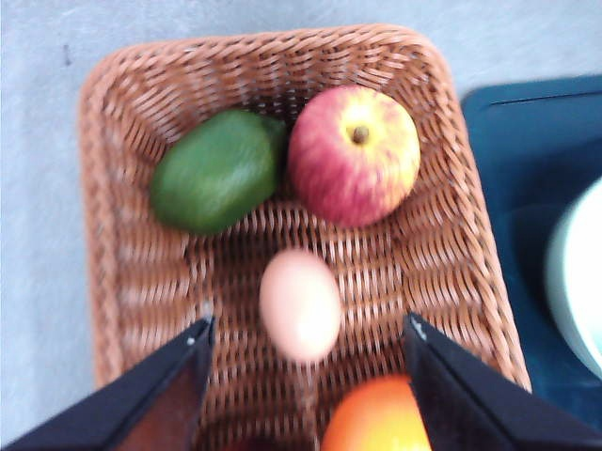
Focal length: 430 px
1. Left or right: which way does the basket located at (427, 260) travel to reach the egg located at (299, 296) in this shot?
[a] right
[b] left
[b]
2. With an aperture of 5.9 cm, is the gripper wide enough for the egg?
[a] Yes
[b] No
[a]
